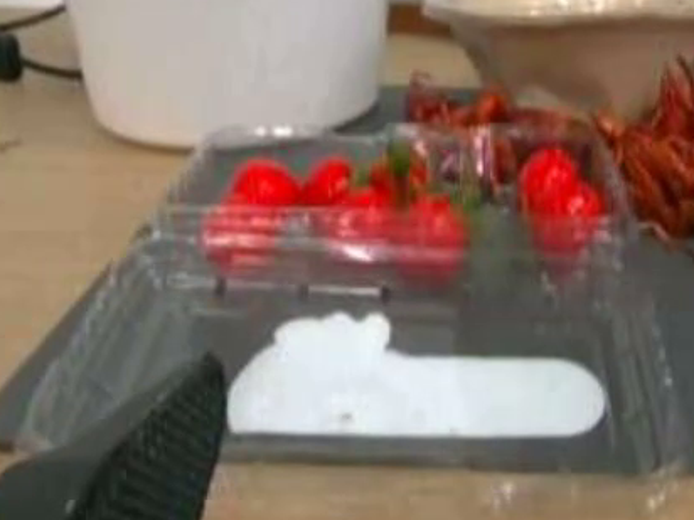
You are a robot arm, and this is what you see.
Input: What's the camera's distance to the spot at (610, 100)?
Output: I'd estimate 45.2 cm.
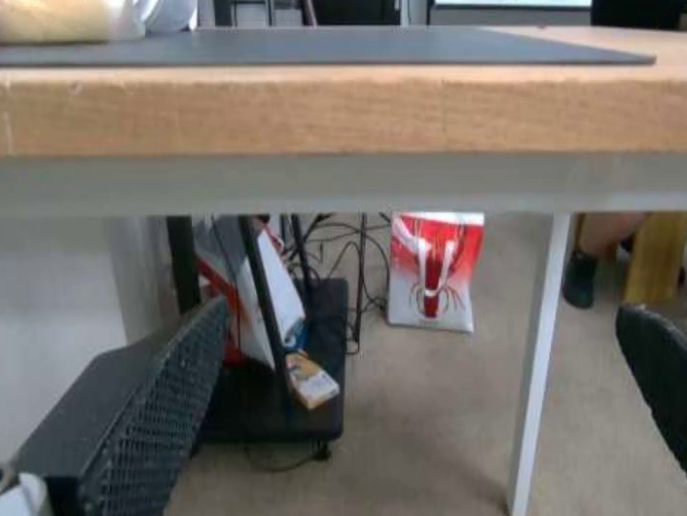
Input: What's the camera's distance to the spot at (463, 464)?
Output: I'd estimate 108.5 cm.
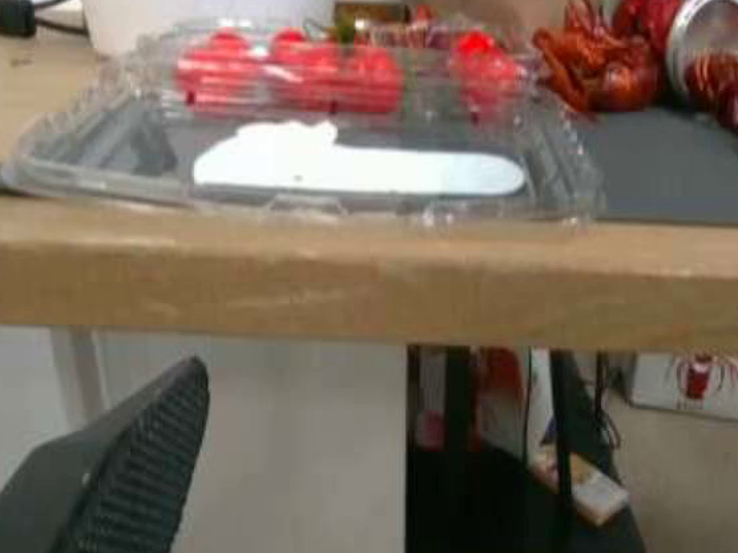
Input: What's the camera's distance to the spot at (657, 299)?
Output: I'd estimate 18.5 cm.
